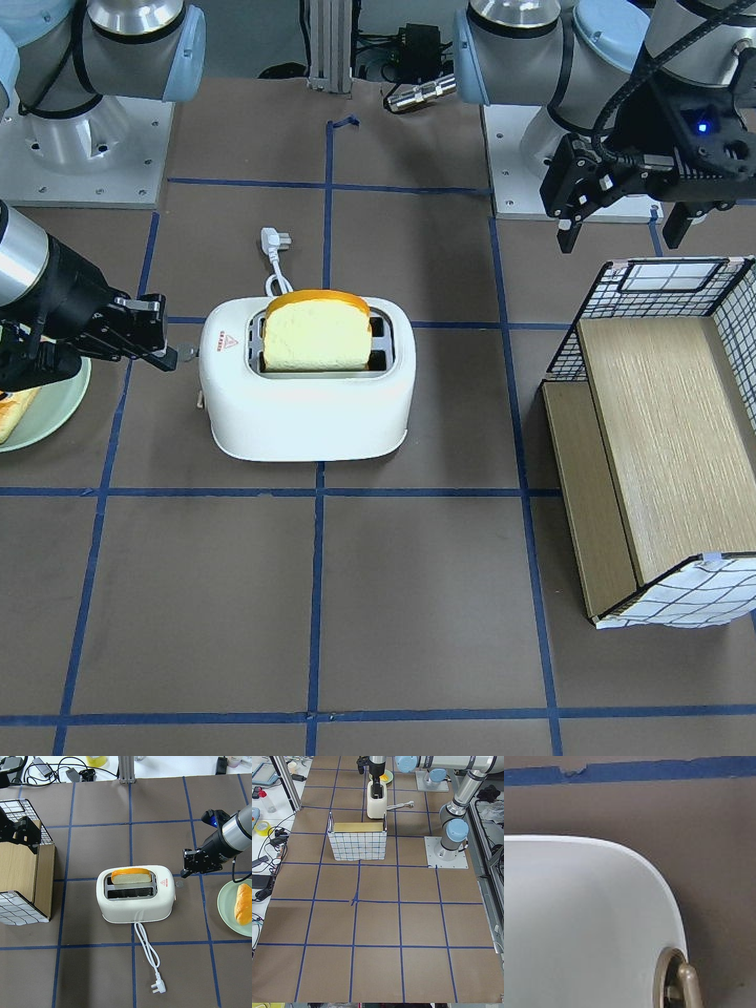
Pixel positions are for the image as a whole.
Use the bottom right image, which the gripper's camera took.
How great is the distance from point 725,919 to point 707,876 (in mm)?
24

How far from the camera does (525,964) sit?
0.602 ft

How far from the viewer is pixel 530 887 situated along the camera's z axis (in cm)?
21.4

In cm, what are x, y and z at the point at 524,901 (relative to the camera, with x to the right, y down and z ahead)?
(-3.8, 0.7, 20.5)

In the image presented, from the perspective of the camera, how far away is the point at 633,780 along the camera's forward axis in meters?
0.299

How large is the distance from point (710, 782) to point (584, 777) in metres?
0.068

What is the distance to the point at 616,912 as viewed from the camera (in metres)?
0.240

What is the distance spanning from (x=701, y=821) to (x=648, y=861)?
0.033 meters

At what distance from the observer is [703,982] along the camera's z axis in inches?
12.20

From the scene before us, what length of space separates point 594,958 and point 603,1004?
1.7 centimetres

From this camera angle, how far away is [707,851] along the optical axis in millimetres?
293

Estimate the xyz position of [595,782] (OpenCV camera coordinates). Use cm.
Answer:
(-1.8, -5.3, 30.7)

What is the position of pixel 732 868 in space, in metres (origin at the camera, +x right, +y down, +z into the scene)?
(0.050, -0.006, 0.290)

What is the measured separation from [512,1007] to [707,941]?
0.151 m

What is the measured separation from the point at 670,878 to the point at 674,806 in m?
0.038

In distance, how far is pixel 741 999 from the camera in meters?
0.304

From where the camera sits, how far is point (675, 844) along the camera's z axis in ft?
0.978

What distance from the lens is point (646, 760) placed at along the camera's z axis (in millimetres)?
294
